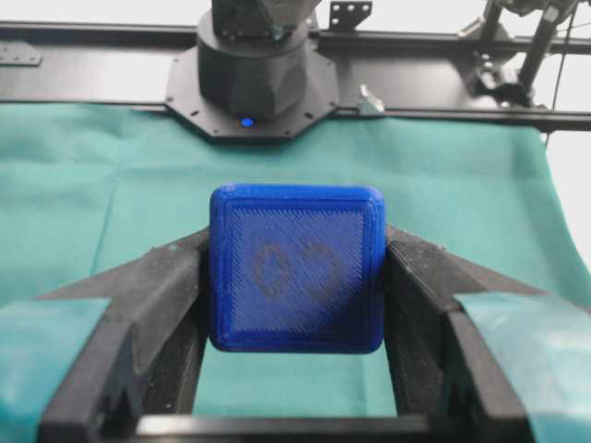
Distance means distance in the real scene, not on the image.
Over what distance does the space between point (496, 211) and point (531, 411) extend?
1.807ft

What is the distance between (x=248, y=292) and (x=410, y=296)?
38 mm

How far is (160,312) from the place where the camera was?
0.364 ft

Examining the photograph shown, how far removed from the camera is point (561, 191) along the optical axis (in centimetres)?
63.1

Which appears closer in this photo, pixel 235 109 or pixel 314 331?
pixel 314 331

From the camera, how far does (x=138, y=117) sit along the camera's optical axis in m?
0.666

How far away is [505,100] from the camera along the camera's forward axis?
28.92 inches

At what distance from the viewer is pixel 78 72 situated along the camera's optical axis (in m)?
0.734

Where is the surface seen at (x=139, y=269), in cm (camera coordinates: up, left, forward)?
(-1.1, 3.0, 12.0)

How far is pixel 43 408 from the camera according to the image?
86mm

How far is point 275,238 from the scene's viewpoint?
0.458 ft

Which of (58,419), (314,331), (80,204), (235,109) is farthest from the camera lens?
(235,109)

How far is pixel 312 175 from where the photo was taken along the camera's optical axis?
626 millimetres

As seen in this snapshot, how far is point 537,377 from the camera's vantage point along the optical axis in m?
0.089

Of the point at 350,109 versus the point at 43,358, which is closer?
the point at 43,358

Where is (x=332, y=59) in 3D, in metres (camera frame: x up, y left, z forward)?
(0.209, -0.062, 0.775)

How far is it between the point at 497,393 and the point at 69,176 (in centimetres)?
58.4

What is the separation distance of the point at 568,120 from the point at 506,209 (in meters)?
0.174

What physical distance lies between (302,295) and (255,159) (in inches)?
19.92

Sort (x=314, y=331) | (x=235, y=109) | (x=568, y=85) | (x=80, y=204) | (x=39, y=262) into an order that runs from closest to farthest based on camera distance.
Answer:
(x=314, y=331) → (x=39, y=262) → (x=80, y=204) → (x=235, y=109) → (x=568, y=85)

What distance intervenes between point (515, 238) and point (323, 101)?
0.260 metres

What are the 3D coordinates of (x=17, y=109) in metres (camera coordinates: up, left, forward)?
(0.122, 0.303, 0.660)
